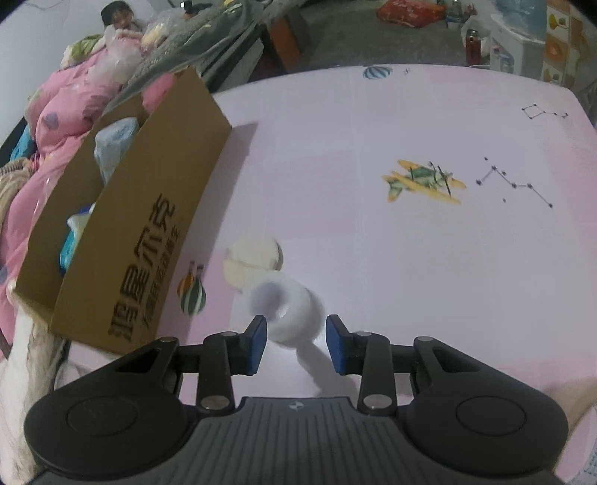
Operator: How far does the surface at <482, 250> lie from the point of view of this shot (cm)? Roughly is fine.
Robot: 17cm.
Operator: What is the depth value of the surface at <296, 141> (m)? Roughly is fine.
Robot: The depth is 0.28m.
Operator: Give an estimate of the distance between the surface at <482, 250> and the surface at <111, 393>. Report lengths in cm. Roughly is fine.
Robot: About 22cm apart.
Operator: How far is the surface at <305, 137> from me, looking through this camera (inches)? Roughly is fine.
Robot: 11in, roughly.
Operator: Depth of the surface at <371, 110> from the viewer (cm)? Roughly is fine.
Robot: About 27cm from the camera.
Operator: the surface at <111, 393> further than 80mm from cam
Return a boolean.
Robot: False
